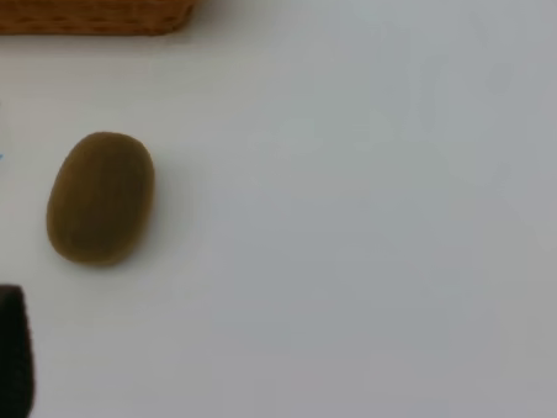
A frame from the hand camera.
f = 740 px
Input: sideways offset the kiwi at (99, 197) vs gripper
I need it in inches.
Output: That's 4.3 inches to the left.
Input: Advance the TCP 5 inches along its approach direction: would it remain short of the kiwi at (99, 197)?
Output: Yes.
